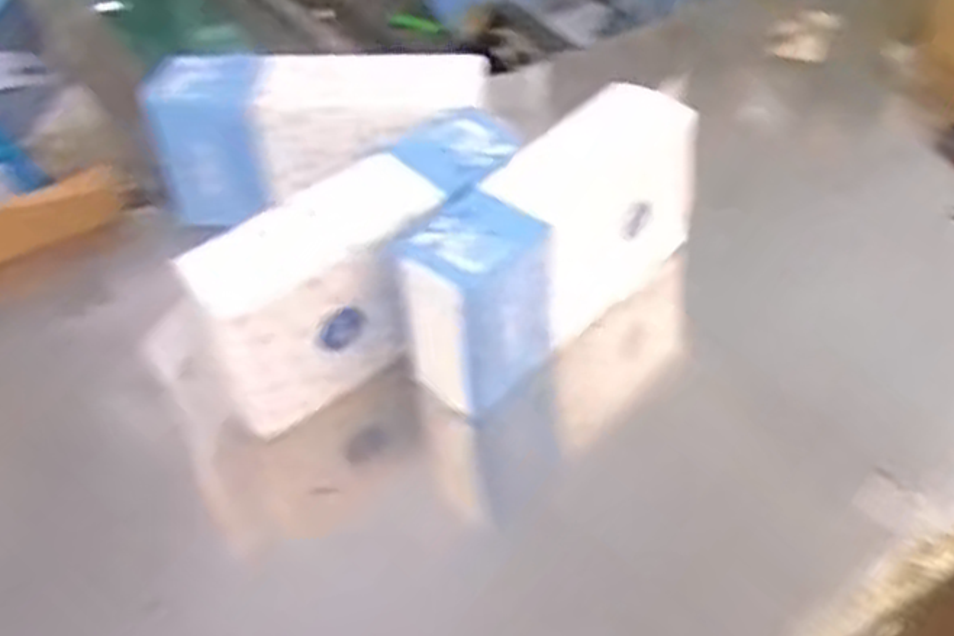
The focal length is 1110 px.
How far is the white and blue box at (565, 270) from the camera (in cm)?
101.2
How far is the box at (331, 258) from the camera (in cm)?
99.2
